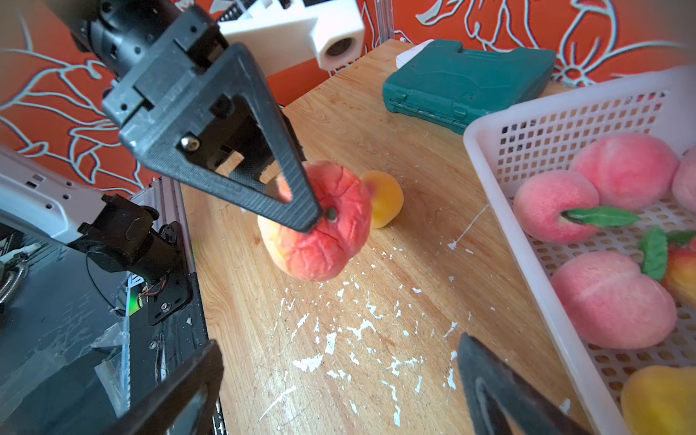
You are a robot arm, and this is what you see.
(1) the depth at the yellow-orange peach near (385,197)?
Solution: ~321 mm
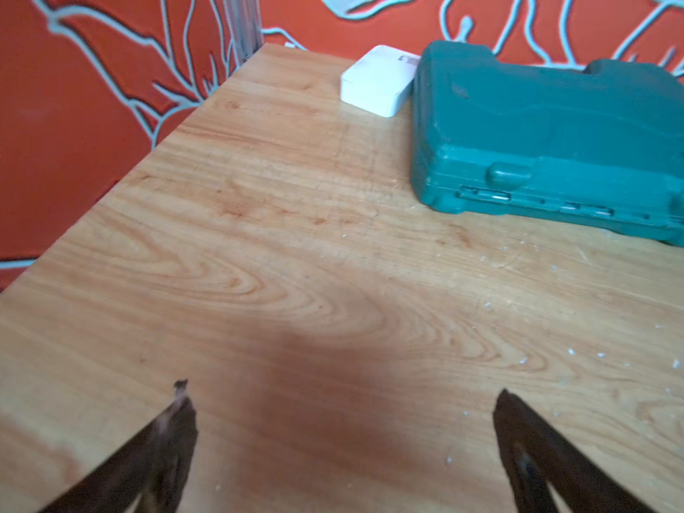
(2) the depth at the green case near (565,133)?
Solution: ~212 mm
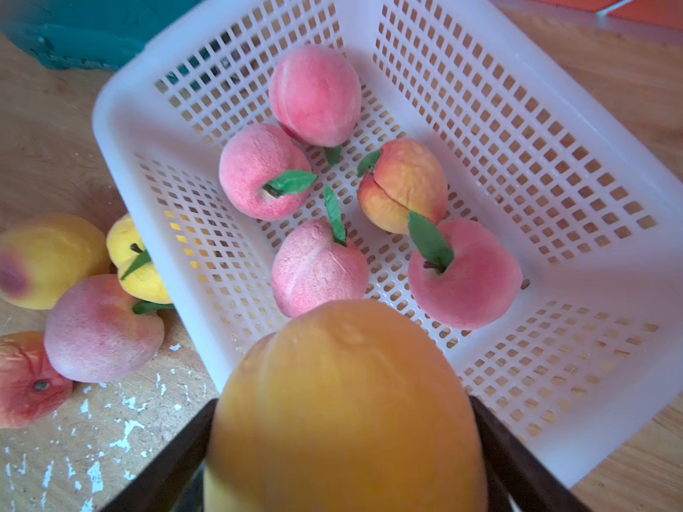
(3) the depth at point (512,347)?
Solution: ~216 mm
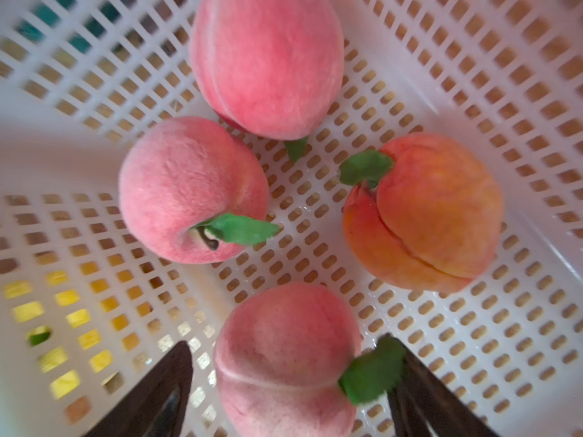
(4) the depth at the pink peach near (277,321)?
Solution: ~97 mm
